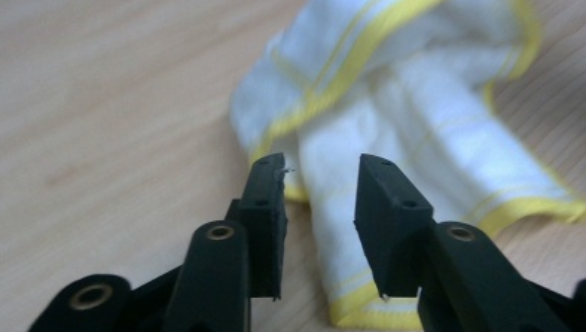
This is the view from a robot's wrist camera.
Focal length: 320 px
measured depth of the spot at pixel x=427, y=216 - 7.1 cm.
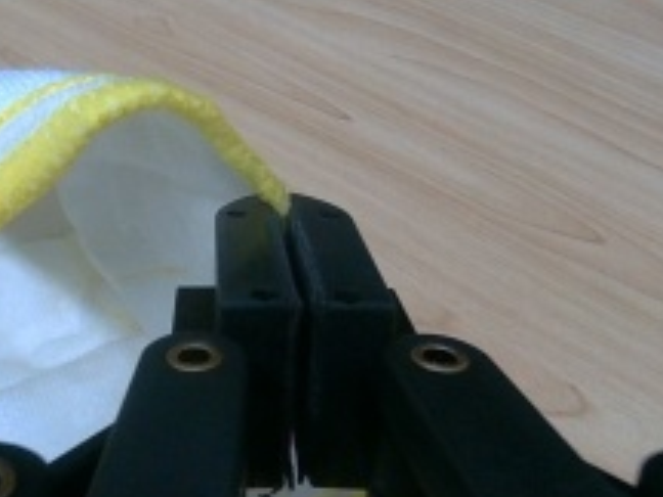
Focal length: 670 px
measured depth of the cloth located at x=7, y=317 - 17.4 cm.
